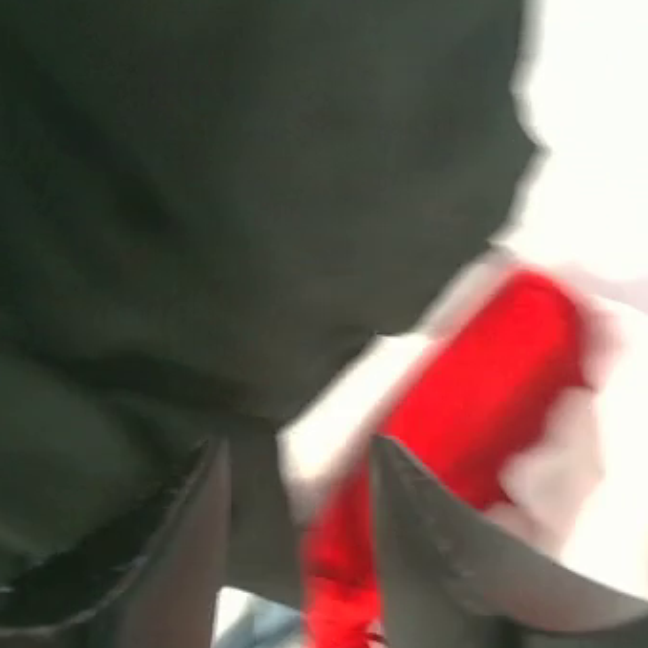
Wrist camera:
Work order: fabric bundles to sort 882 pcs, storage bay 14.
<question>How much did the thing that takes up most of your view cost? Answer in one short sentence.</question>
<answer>I can't tell what it cost from the photo.</answer>
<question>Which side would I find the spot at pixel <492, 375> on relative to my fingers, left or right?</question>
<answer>Pretty sure it's right.</answer>
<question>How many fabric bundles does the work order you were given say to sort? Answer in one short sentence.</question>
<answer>The work order says to sort 882 pcs.</answer>
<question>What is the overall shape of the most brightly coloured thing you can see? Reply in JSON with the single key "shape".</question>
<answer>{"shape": "long strip"}</answer>
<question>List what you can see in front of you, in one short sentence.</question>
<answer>I can see a large dark green area, a bright red strip, some blurry white or pale areas, and grey gripper fingers.</answer>
